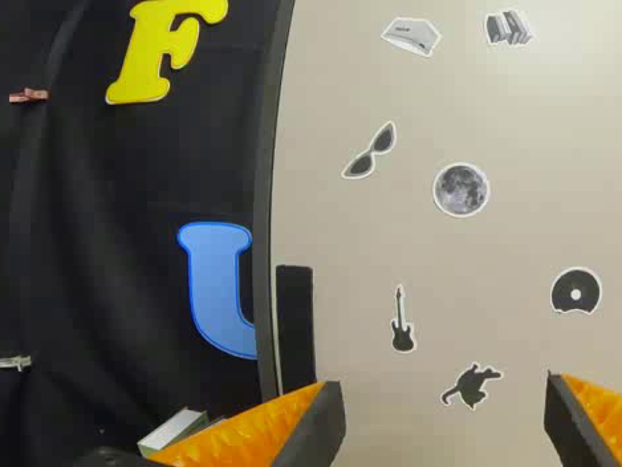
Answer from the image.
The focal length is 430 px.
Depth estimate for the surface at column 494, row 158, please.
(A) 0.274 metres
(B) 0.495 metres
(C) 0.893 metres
(A)
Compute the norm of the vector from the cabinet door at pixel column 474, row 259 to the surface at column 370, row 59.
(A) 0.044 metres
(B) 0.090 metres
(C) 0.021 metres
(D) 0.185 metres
(D)
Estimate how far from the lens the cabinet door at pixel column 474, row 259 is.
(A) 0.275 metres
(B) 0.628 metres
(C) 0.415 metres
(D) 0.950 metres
(A)
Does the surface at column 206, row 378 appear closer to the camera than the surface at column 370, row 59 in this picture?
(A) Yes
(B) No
(B)
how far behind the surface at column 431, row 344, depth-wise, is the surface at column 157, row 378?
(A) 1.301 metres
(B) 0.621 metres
(B)
